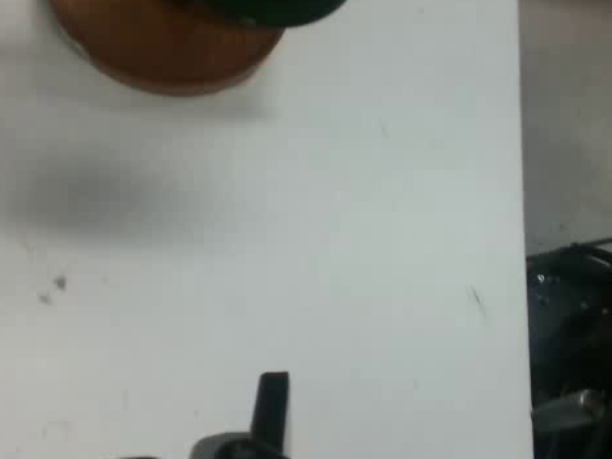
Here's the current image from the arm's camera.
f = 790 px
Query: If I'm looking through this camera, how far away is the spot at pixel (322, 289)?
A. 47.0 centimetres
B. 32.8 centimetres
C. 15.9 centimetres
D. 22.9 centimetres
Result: A
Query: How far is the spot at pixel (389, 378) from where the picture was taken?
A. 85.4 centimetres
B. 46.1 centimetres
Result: B
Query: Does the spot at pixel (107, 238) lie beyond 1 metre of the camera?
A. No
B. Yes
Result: A
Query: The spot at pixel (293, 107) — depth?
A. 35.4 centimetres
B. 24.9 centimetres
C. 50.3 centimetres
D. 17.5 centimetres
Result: C
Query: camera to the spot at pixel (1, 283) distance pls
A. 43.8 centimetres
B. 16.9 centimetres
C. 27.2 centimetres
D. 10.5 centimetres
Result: A
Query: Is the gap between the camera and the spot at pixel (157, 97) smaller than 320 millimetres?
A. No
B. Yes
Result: A
